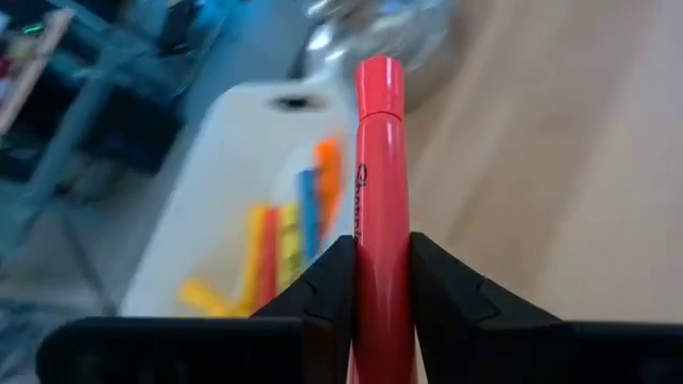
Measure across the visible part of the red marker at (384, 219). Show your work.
Physical span ≈ 1.5 cm
Edge pixels: (355, 219), (409, 219)
Span in the image = 409 - 355 = 54 px
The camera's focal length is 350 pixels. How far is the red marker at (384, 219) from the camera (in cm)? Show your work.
Depth = focal length · physical span / span in the image = 350 · 1.5 / 54 = 9.7 cm
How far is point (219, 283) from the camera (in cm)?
28.3
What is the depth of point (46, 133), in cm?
214.8
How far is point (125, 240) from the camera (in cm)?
229.4
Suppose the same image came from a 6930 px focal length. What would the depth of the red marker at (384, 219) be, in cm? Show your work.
Depth = focal length · physical span / span in the image = 6930 · 1.5 / 54 = 192.5 cm
